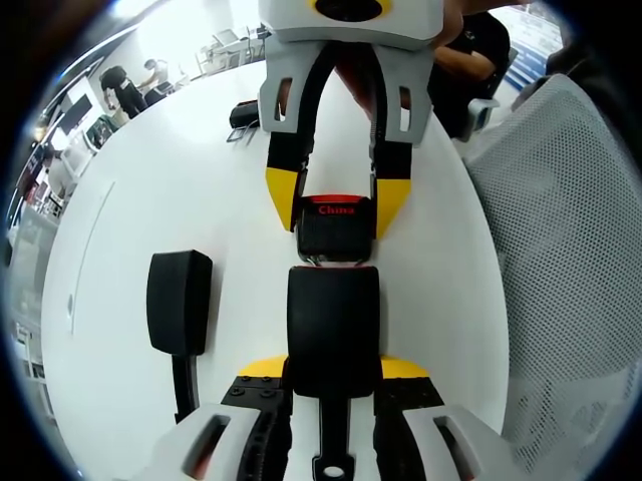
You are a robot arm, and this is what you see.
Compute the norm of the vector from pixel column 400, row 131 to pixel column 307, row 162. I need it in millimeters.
64
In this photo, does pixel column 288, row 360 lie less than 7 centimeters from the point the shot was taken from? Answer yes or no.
No
